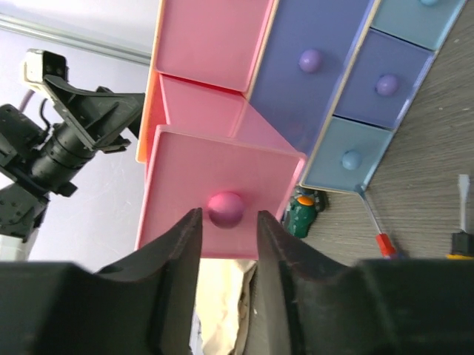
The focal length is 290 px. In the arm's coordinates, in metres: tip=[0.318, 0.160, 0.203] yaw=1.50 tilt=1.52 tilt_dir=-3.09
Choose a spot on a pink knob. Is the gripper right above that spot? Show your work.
Pink knob: pixel (226, 207)
Where the gripper would land: (228, 215)
Offset right in the picture: about 0.003 m
Offset up in the picture: about 0.003 m
Picture right, in the arm's axes = (cos(yaw), sin(yaw)) = (cos(1.50), sin(1.50)) = (0.071, 0.997)
Picture up, in the arm's axes = (-sin(yaw), cos(yaw)) = (-0.997, 0.071)
Move = offset right * picture right + offset up * picture up = 0.003 * (0.071, 0.997) + 0.003 * (-0.997, 0.071) = (-0.003, 0.003) m
Target = tip + move = (0.318, 0.160) + (-0.003, 0.003) = (0.315, 0.163) m
Length of the move = sqrt((-0.003)^2 + 0.003^2) = 0.004 m
Lined up (within 0.02 m)? 0.004 < 0.02, so yes
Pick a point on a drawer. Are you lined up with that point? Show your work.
Drawer: pixel (390, 66)
Where the gripper would land: (228, 215)
Offset right in the picture: about 0.025 m
Offset up in the picture: about 0.161 m
Picture right, in the arm's axes = (cos(yaw), sin(yaw)) = (cos(1.50), sin(1.50)) = (0.071, 0.997)
Picture up, in the arm's axes = (-sin(yaw), cos(yaw)) = (-0.997, 0.071)
Move = offset right * picture right + offset up * picture up = 0.025 * (0.071, 0.997) + 0.161 * (-0.997, 0.071) = (-0.159, 0.036) m
Target = tip + move = (0.318, 0.160) + (-0.159, 0.036) = (0.159, 0.196) m
Length of the move = sqrt((-0.159)^2 + 0.036^2) = 0.163 m
Lined up (within 0.02 m)? 0.163 >= 0.02, so no
